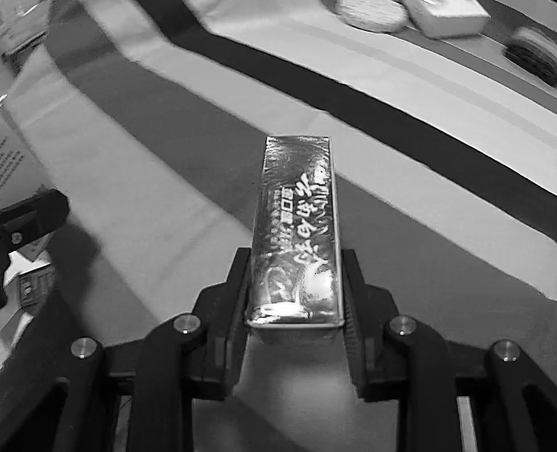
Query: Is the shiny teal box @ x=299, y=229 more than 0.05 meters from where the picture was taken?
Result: Yes.
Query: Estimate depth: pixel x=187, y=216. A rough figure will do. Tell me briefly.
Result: Depth: 0.19 meters.
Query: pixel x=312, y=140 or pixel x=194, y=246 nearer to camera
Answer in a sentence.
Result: Pixel x=312, y=140 is closer.
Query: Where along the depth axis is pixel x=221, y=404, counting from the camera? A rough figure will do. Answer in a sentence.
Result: The camera is 0.14 meters from pixel x=221, y=404.
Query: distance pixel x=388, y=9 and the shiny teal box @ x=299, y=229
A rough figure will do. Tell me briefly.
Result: approx 0.35 meters
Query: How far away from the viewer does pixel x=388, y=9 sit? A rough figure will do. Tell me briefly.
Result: 0.33 meters.
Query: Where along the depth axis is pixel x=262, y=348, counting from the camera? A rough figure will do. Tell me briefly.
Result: Maybe 0.15 meters.
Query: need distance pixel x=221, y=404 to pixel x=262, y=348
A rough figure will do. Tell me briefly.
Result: Approximately 0.03 meters.
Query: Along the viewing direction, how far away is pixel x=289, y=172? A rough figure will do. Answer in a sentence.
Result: I'd estimate 0.12 meters.
